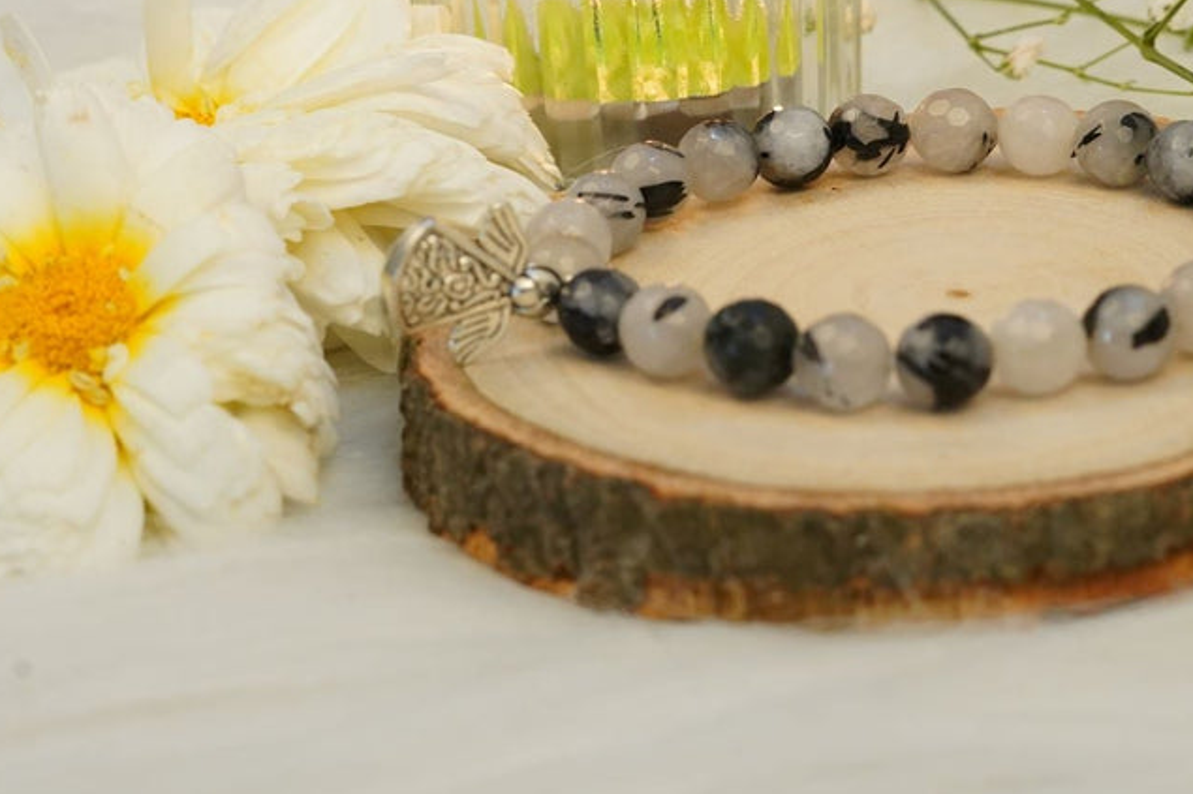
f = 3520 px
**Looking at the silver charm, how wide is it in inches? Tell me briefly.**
Looks like 0.5 inches.

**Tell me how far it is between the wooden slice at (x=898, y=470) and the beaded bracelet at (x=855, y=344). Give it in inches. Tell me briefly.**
roughly 0.5 inches

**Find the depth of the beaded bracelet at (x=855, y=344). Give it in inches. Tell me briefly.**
Approximately 12.3 inches.

